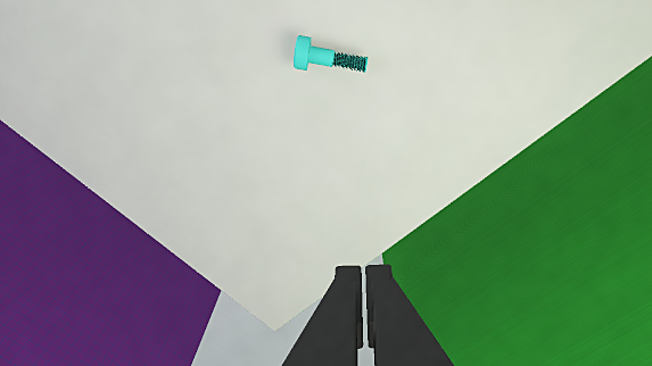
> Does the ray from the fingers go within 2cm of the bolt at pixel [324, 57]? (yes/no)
no
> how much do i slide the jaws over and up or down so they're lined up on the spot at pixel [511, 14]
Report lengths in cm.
right by 14.6cm, up by 5.2cm
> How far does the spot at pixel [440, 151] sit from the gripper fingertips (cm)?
about 34.8cm
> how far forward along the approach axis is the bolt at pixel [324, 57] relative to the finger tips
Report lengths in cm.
about 29.9cm
